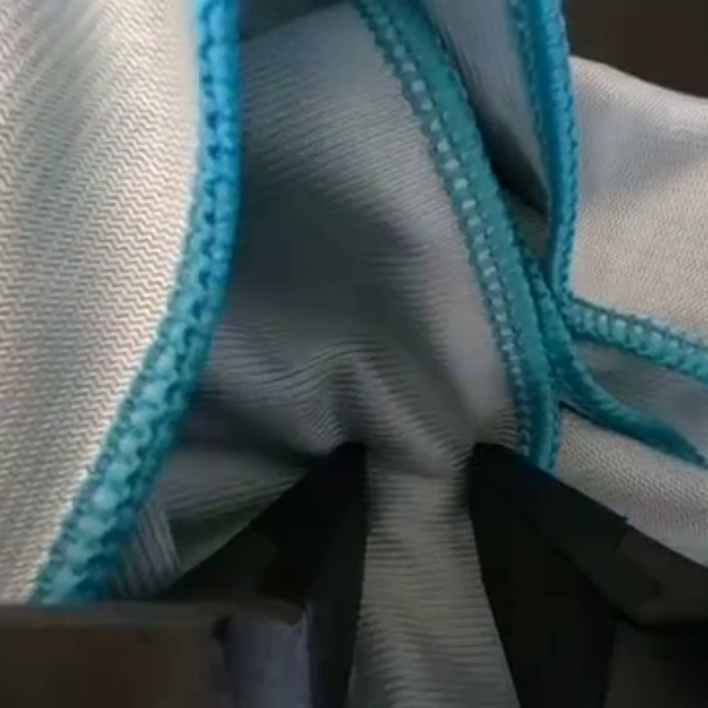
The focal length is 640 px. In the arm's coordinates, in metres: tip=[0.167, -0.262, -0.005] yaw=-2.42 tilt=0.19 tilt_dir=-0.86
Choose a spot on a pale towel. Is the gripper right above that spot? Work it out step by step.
Pale towel: at (404, 463)
Spot straight below the gripper: (420, 471)
Error right in the picture ≈ -0.003 m
Error up in the picture ≈ 0.003 m
Picture right, in the arm's axes = (cos(yaw), sin(yaw)) = (cos(-2.42), sin(-2.42)) = (-0.751, -0.661)
Picture up, in the arm's axes = (-sin(yaw), cos(yaw)) = (0.661, -0.751)
Move = error right × picture right + error up × picture up = -0.003 × (-0.751, -0.661) + 0.003 × (0.661, -0.751) = (0.004, 0.000) m
Goal = tip + move = (0.167, -0.262) + (0.004, 0.000) = (0.171, -0.262) m
Distance to move = √(0.004² + 0.000²) = 0.004 m
Lined up (within 0.02 m)? 0.004 < 0.02, so yes
